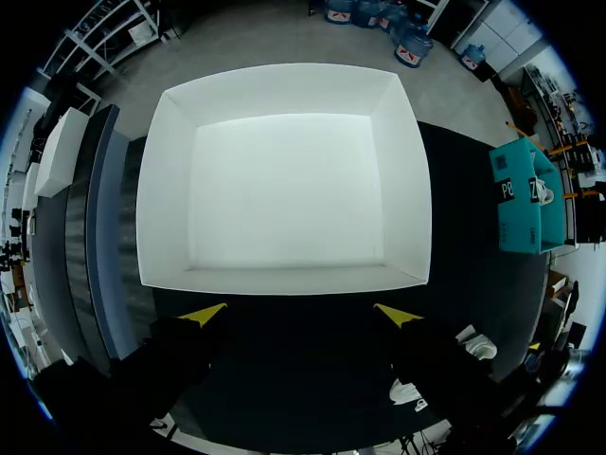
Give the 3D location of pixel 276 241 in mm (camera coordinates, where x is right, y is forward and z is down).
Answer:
(-42, 346, 15)

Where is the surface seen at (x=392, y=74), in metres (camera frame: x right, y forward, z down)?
(0.138, 0.208, -0.239)

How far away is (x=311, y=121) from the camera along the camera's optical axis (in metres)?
0.345

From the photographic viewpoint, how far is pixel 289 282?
24.9 centimetres

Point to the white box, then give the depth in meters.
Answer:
(284, 181), 0.345 meters

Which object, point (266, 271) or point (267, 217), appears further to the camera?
point (267, 217)

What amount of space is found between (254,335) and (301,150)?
36.2 centimetres

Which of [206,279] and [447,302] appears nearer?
[206,279]

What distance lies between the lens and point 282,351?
346 mm

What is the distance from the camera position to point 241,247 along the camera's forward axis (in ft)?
1.132

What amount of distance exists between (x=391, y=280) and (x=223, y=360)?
374mm

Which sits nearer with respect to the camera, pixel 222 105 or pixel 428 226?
pixel 428 226

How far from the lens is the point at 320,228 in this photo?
34.6 centimetres

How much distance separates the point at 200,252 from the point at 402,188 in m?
0.367

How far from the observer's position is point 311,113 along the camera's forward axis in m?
0.344

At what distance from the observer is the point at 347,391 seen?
346 millimetres

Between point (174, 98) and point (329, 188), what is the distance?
32.6cm

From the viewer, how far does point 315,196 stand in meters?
0.346
